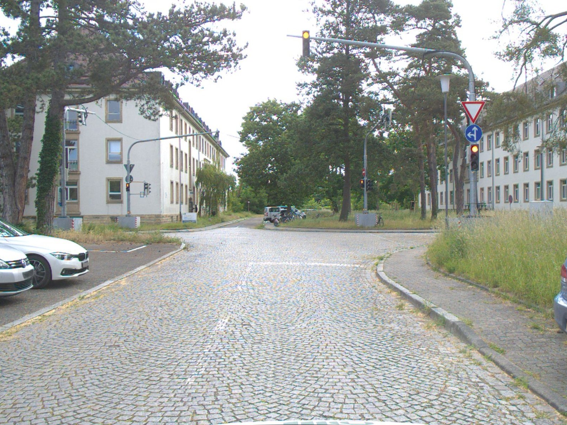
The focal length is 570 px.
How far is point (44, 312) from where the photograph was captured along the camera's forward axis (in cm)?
945

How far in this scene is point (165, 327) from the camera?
25.0 feet

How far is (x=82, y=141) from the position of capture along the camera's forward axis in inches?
2065

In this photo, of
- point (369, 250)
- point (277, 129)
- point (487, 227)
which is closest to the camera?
point (487, 227)

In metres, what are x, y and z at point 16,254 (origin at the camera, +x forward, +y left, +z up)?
(10.03, 4.62, -0.68)

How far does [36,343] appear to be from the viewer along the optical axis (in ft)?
22.9

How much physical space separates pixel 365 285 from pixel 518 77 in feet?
51.0

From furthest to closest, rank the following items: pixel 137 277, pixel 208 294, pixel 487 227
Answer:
pixel 137 277 > pixel 487 227 > pixel 208 294

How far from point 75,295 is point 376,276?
6672mm

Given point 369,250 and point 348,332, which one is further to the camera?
point 369,250

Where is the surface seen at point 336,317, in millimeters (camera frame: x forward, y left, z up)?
(8248, -767, -1439)

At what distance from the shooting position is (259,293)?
34.4 ft

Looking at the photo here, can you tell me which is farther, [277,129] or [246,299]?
[277,129]

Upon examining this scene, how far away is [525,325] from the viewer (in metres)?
7.13

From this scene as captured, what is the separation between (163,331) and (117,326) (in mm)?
799

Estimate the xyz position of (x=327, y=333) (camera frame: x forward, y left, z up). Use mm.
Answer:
(7226, -558, -1459)

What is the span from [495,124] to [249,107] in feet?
137

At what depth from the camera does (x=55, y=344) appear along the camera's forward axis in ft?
22.9

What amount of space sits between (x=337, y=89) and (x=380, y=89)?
6.28 meters

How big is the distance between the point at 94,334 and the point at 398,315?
14.2ft

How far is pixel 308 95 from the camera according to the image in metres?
49.2

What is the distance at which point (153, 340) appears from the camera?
7.00m

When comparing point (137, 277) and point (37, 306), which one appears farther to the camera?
point (137, 277)
